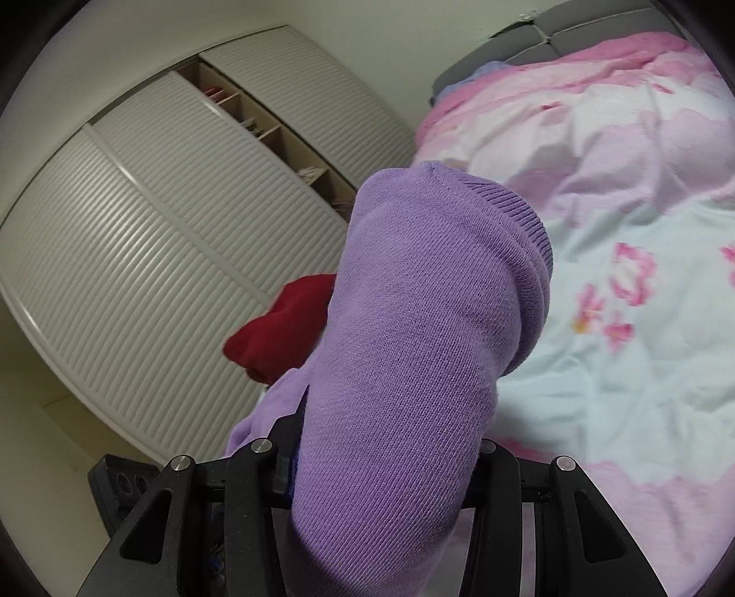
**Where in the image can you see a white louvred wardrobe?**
column 152, row 230

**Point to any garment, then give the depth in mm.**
column 414, row 345, 64 mm

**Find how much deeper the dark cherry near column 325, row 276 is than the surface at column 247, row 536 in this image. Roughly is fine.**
No dark cherry in view.

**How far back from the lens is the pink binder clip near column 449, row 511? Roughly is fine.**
Not visible.

